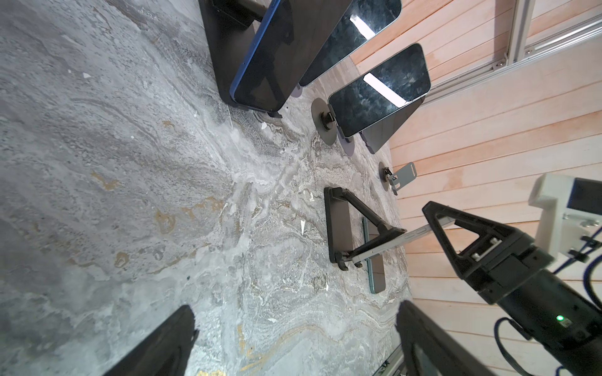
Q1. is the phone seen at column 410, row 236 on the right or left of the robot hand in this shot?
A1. right

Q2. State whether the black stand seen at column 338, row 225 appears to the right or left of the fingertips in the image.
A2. right

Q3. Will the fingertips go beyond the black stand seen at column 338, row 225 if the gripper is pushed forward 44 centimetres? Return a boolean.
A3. true

